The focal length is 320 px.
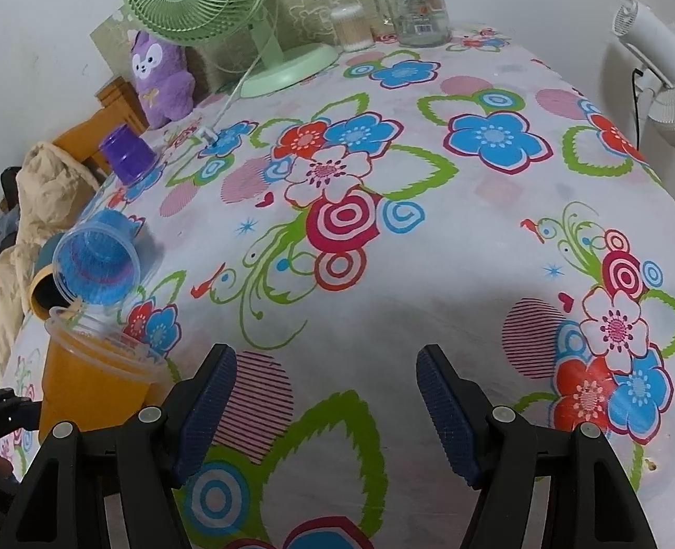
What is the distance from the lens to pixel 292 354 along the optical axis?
151mm

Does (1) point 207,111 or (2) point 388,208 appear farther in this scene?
(1) point 207,111

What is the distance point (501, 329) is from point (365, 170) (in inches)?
5.60

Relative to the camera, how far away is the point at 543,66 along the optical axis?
0.252 meters

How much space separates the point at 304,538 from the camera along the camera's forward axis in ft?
0.318

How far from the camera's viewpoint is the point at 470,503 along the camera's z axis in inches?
3.51

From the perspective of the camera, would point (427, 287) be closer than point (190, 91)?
Yes

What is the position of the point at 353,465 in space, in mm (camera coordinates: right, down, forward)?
(7, 76, 112)

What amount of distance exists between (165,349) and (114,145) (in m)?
0.320

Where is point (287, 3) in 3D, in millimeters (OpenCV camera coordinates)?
(-81, -468, 405)

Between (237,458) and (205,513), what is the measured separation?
3.5cm

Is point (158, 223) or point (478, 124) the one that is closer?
point (478, 124)

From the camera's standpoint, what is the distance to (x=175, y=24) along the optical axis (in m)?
0.281

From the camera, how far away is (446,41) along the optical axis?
344mm

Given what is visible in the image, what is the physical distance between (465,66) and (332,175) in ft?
0.744

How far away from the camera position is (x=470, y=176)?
0.182 metres

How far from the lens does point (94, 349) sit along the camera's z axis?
0.384 feet

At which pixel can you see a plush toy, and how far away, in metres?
(161, 77), 0.430 metres
